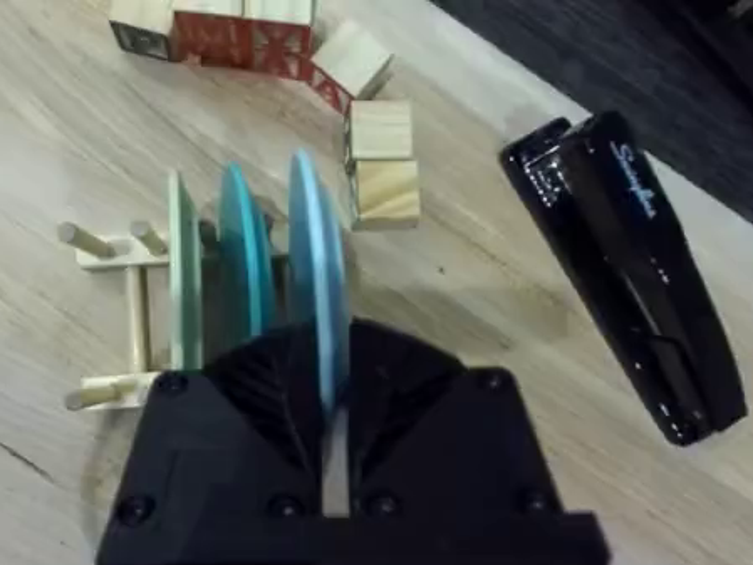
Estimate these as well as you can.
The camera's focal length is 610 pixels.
Query: If you measured from the camera, would the dish rack or the pale cream plate near (180, 252) be closer? Reply in plain English.
Result: That's the pale cream plate.
Query: real length of the black stapler? Reply in plain English.
Result: Roughly 174 millimeters at its longest.
Query: How wide is the black stapler, for grasping purposes? Reply in plain English.
Result: I'd estimate 61 millimeters.
